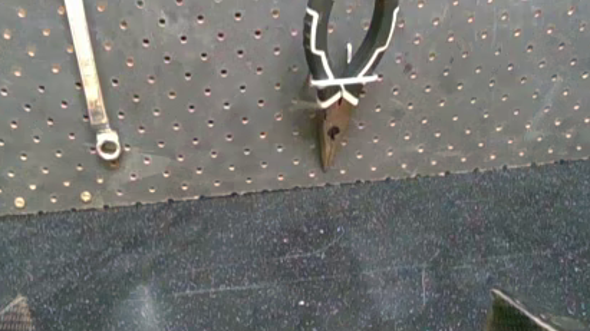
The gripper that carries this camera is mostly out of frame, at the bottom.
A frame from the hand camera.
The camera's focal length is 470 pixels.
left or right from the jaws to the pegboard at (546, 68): right
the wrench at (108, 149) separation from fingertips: 28cm
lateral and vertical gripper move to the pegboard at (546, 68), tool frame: right by 21cm; down by 3cm
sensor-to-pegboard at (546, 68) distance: 36cm
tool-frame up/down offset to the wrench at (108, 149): down by 8cm
